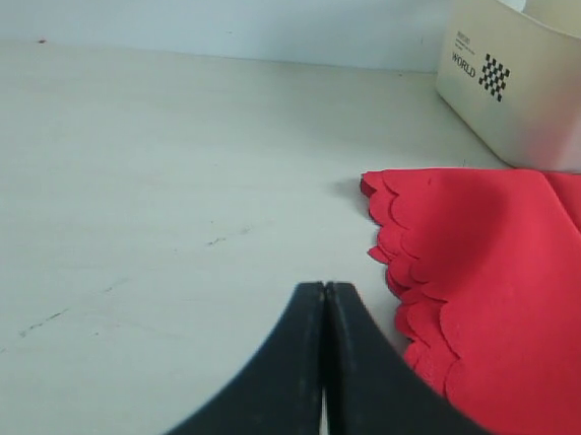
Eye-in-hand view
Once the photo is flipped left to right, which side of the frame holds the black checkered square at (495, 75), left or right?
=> Left
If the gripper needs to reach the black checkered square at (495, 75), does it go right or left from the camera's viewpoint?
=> Right
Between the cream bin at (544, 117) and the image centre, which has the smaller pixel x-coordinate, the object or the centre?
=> The centre
